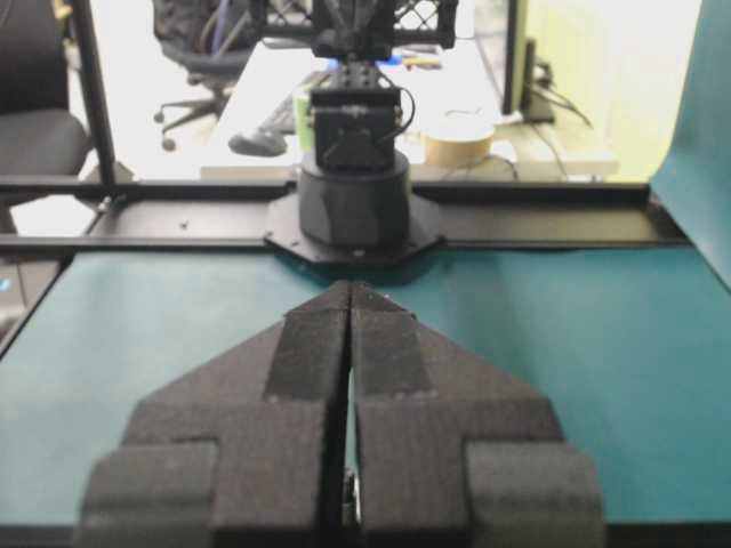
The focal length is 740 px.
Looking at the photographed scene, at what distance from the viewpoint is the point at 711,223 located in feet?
2.240

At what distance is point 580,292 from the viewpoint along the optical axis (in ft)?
2.142

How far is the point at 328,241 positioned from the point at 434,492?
613mm

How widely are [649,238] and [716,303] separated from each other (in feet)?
0.420

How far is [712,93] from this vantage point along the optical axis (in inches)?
26.23

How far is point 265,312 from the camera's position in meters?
0.634

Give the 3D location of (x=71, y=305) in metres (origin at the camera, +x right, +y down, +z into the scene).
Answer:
(-0.251, 0.018, 0.643)

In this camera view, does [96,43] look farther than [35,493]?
Yes

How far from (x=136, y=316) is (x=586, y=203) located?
49.7cm

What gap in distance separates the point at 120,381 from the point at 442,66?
1013 millimetres

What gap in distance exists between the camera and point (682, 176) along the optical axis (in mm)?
746

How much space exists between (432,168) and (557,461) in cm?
90.2

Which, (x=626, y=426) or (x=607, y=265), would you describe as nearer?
(x=626, y=426)

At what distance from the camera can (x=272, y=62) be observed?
4.720ft

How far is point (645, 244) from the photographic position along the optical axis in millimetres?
733

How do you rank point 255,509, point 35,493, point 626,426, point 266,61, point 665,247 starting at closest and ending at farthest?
point 255,509
point 35,493
point 626,426
point 665,247
point 266,61

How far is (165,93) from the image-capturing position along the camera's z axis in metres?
3.447

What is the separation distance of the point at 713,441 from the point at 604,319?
0.505ft

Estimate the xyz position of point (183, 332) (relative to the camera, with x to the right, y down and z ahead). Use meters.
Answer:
(-0.145, 0.039, 0.606)

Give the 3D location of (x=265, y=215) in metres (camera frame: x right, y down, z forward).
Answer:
(-0.103, -0.076, 0.805)

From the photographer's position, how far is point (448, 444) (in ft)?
0.267

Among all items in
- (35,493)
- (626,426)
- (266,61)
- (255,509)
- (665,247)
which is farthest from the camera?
(266,61)

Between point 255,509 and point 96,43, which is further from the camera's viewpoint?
point 96,43
